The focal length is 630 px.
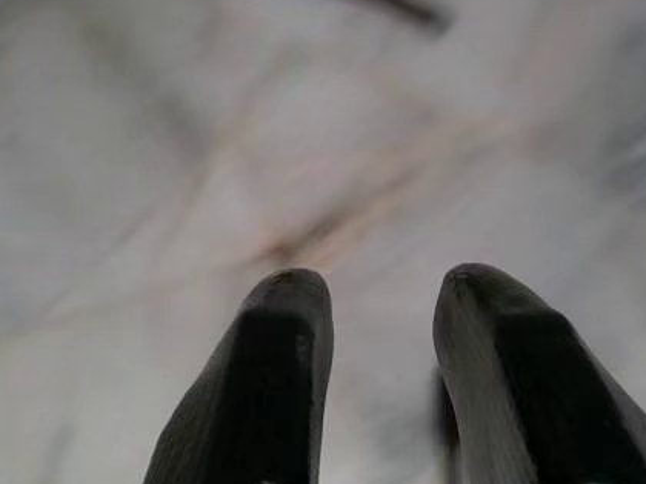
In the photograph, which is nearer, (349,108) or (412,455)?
(412,455)

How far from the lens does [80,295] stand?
2.562ft

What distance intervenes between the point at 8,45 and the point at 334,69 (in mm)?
444

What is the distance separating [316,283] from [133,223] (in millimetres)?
723

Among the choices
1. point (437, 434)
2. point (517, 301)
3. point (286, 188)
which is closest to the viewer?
point (517, 301)

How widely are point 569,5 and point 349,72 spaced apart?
280mm

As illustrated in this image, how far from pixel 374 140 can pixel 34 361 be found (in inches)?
19.81

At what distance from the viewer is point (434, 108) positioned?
0.74 m

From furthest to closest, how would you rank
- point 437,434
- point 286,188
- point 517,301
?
point 286,188
point 437,434
point 517,301

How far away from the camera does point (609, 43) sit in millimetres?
741

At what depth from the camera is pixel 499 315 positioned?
7.4cm

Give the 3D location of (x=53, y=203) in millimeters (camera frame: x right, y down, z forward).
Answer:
(-345, -49, 804)

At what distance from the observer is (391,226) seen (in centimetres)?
70.4

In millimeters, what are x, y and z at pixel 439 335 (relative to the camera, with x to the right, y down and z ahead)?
(20, 16, 106)

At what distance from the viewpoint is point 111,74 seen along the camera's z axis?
806mm

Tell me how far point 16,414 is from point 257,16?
58.1 cm

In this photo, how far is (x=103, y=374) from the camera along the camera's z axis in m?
0.76

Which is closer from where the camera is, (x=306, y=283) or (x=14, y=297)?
(x=306, y=283)

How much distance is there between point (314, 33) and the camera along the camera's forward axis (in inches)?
30.16

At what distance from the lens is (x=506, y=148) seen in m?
0.73

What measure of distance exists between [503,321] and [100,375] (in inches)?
29.99

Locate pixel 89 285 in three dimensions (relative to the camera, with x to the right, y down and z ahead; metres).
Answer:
(-0.290, 0.054, 0.780)
